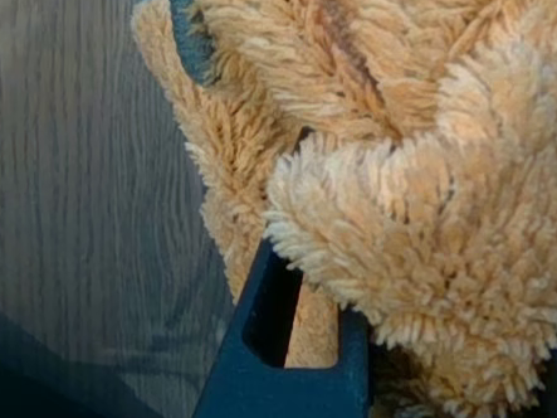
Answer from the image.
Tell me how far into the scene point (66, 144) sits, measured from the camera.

47.7 cm.

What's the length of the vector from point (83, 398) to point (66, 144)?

18.7 cm.

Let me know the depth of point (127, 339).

54.0 cm.

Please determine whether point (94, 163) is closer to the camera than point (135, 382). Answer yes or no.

Yes.

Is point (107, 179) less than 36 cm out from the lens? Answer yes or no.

No.

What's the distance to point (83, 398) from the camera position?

56.8 cm.

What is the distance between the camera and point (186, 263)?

50.7 cm.

